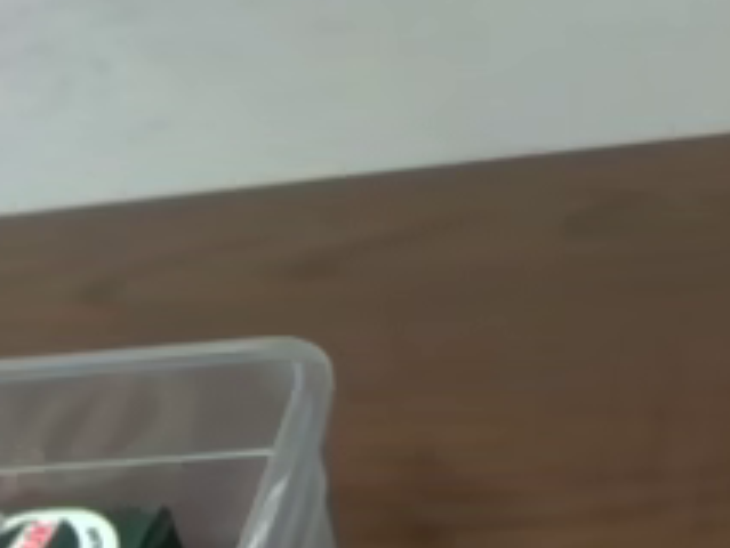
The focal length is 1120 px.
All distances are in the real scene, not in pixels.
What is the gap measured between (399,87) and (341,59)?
0.033 meters

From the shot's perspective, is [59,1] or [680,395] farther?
[59,1]

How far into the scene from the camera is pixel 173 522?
0.328 m

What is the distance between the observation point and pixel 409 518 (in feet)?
1.228

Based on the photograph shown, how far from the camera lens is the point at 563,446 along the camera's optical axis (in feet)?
1.275

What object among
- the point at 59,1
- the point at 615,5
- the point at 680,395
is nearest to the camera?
the point at 680,395

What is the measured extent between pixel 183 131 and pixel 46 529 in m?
0.345

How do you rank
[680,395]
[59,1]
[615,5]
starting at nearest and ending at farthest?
[680,395], [615,5], [59,1]

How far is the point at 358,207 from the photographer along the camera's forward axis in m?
0.597

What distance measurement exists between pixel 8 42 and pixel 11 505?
348 millimetres

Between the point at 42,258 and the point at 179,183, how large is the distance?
0.084m

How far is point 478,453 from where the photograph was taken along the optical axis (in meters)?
0.396

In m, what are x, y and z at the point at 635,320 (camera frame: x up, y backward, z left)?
(-0.019, -0.450, -0.112)

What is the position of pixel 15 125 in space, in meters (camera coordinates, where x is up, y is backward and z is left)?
(0.081, -0.647, 0.186)

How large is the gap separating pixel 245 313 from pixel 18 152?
0.207 meters

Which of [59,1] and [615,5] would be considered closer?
[615,5]

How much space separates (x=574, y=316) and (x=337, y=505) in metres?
0.136

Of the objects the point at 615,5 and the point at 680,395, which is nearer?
the point at 680,395

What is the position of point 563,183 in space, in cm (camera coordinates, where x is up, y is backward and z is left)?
(4.7, -57.5, -10.5)

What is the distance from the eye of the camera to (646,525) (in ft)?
1.131

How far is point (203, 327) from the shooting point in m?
0.517

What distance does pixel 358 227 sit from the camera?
1.891 feet

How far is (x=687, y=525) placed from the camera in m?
0.340
